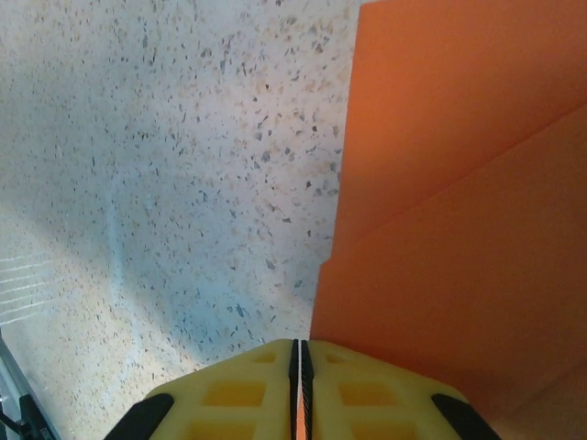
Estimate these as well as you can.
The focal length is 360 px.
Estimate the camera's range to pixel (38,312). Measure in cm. 35.4 cm
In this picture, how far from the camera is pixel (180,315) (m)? 0.164 m
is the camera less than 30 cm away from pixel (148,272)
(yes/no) Yes
